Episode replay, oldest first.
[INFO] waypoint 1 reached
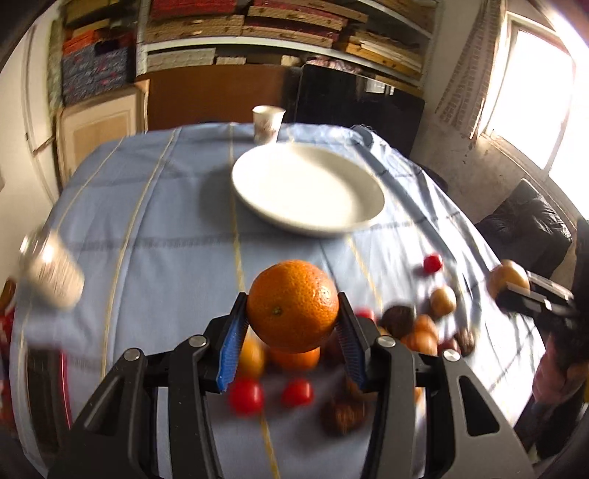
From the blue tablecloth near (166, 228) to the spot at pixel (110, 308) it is 0.134 m.
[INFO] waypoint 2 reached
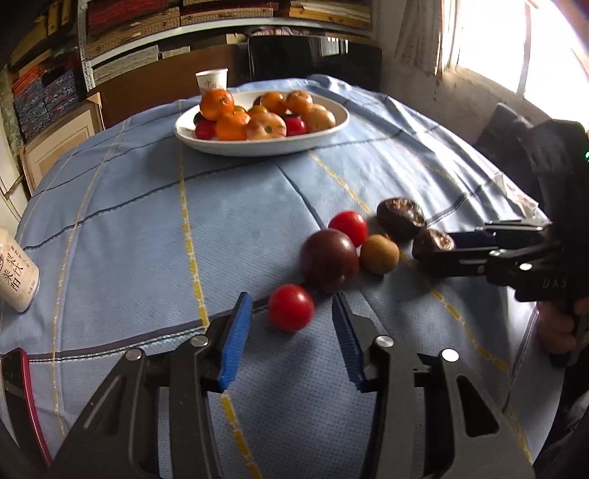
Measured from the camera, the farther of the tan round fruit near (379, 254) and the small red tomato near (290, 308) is the tan round fruit.
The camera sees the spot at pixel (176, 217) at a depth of 0.189 m.
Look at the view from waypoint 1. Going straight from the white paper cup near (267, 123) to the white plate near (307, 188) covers 0.206 m.
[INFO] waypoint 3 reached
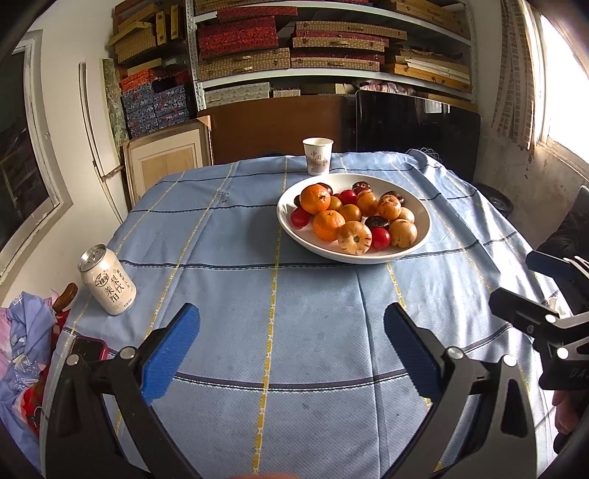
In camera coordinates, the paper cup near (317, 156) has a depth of 0.499 m.
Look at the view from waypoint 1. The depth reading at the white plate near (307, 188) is 0.386 m.
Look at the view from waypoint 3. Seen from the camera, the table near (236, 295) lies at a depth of 0.276 m.
